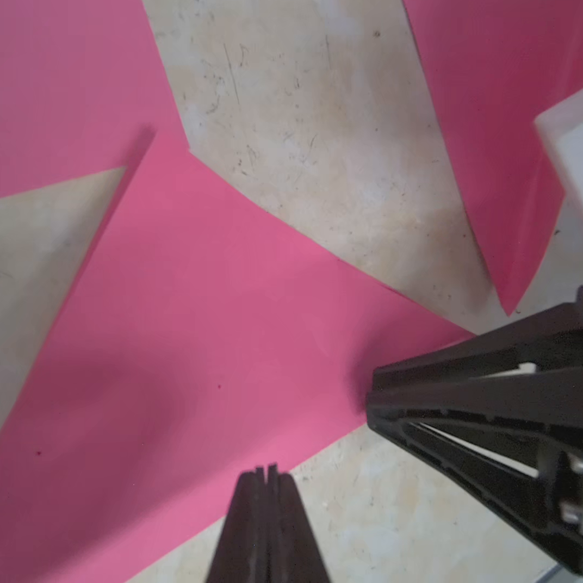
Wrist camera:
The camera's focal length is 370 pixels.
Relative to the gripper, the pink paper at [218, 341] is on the left.
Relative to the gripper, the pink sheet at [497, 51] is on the right.
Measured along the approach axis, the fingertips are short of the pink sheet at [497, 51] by 15.8 centimeters.
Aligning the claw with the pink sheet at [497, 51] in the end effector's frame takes 13.0 centimeters right and 9.8 centimeters up.
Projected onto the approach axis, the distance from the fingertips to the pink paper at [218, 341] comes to 5.2 centimeters.
